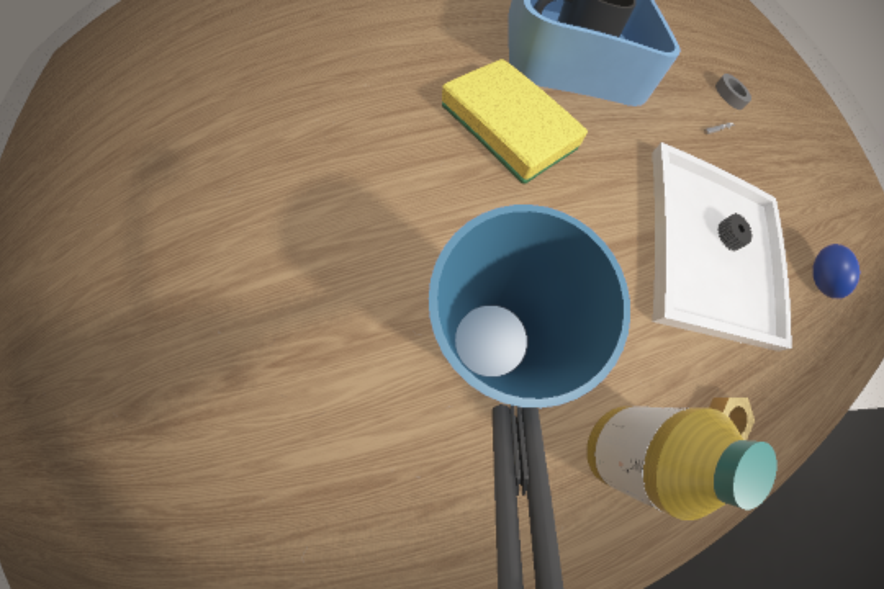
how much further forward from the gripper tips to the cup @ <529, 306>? 8.9 centimeters
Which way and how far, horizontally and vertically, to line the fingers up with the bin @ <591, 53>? right 8.3 centimeters, up 15.5 centimeters
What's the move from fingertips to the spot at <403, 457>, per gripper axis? left 6.3 centimeters, down 8.8 centimeters, forward 3.7 centimeters
